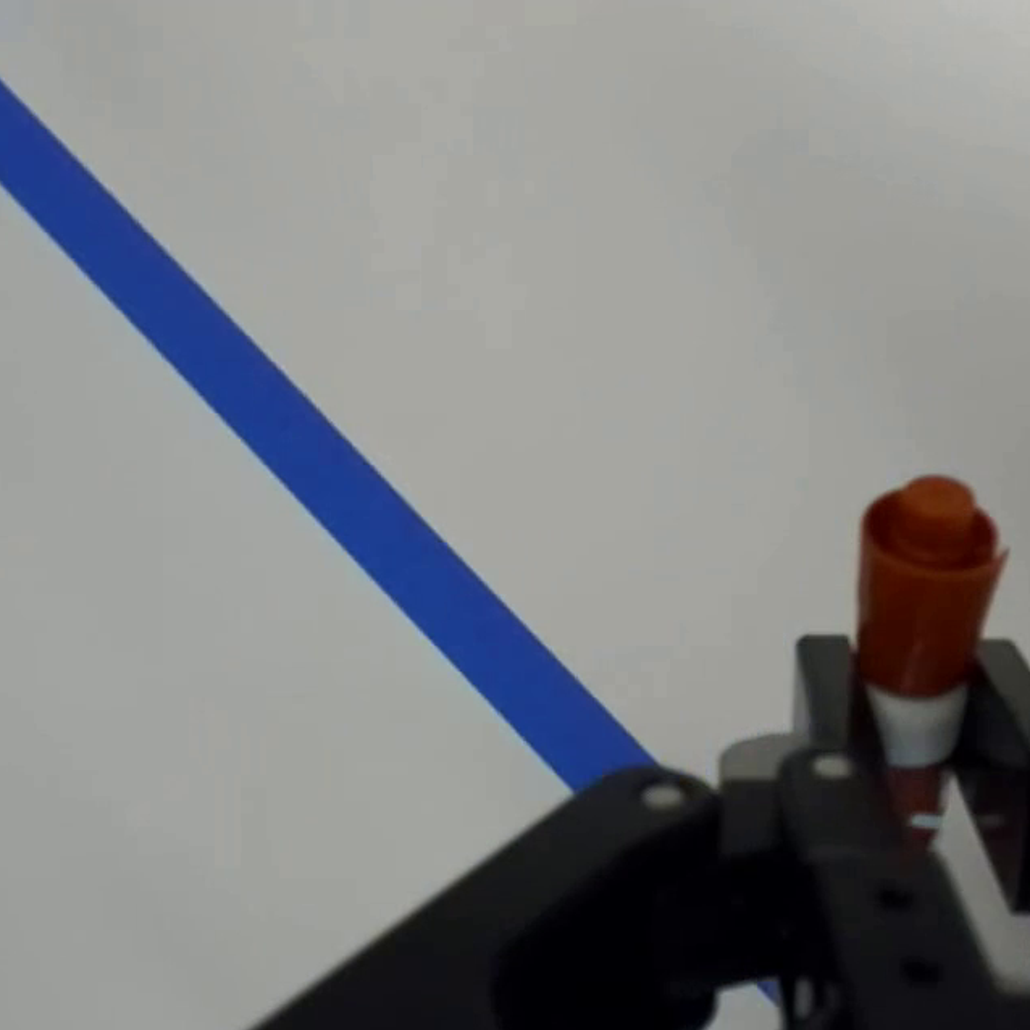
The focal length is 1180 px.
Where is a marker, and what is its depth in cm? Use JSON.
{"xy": [933, 559], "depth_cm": 14.1}
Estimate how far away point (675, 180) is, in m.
0.28
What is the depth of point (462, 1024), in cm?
8.9
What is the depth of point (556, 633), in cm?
31.2
